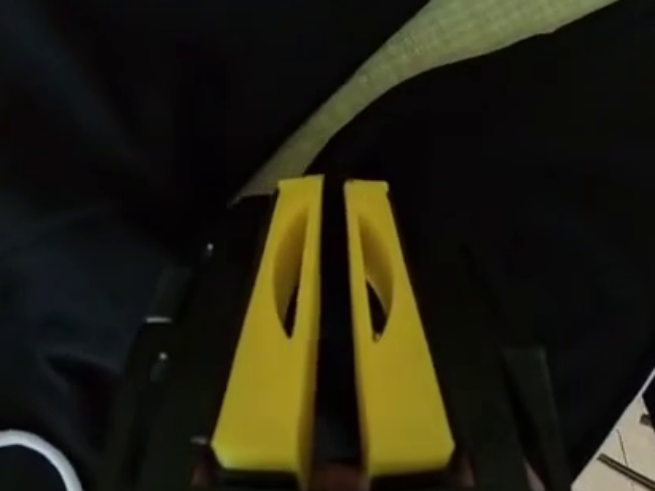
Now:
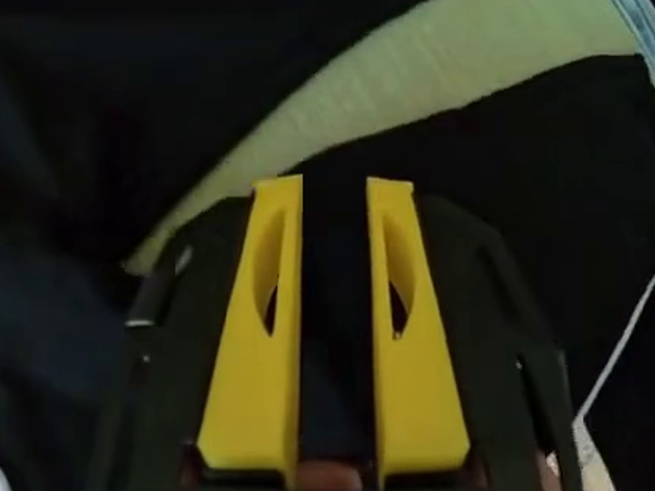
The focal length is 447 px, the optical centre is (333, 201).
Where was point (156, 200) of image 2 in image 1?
[245, 157]
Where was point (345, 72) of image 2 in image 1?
[450, 6]
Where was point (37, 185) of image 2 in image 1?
[101, 145]
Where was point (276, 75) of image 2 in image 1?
[377, 8]
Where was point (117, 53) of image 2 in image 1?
out of view
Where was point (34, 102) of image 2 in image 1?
[91, 44]
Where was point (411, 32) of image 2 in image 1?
out of view
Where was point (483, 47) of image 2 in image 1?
out of view
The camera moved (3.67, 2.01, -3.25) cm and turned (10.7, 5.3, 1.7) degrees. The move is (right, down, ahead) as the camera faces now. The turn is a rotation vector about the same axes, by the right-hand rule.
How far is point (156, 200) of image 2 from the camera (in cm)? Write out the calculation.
Match in image 1: (245, 157)
Lens distortion: too large to triangulate
Depth: about 23.6 cm
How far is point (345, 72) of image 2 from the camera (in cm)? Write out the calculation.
Match in image 1: (450, 6)
Lens distortion: too large to triangulate
Depth: about 31.6 cm
